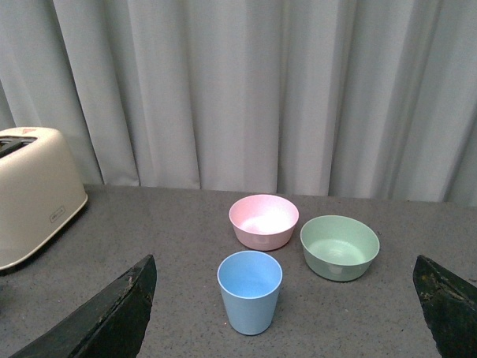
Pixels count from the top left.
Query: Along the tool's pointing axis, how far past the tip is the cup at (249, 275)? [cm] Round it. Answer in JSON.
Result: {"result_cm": 23}
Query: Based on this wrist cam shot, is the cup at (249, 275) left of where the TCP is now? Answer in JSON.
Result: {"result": true}
